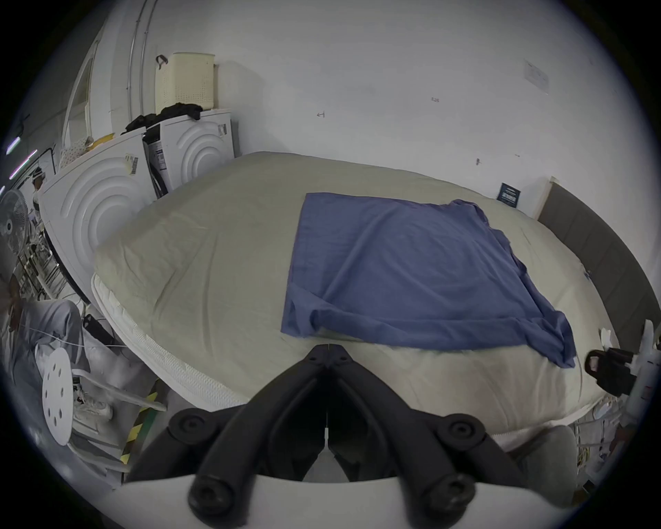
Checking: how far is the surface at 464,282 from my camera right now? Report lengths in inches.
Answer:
13
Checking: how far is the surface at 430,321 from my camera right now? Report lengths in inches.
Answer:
10
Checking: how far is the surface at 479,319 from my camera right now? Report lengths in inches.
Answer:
10
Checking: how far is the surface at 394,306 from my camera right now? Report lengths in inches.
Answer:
11
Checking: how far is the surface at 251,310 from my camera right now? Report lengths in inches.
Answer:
10
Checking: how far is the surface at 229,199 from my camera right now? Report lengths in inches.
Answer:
21
